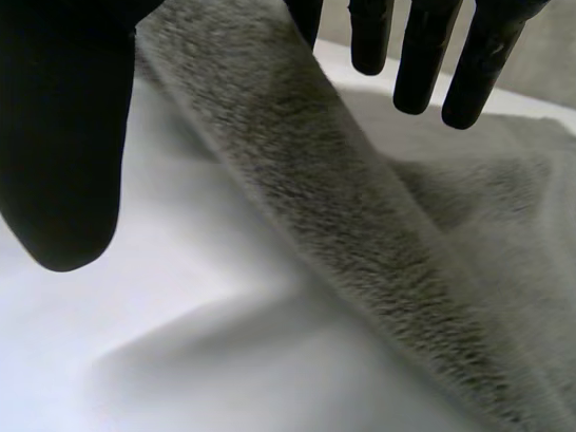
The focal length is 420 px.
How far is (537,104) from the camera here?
54.5cm

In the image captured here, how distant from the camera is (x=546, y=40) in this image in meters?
0.542

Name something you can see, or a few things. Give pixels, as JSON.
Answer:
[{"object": "towel", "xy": [380, 246]}]

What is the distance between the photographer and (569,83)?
1.768 ft

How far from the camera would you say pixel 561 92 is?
1.795ft

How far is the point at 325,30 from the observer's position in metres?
0.786

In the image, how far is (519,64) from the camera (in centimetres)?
57.4

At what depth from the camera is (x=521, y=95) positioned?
57.8cm

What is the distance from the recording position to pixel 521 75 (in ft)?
1.887
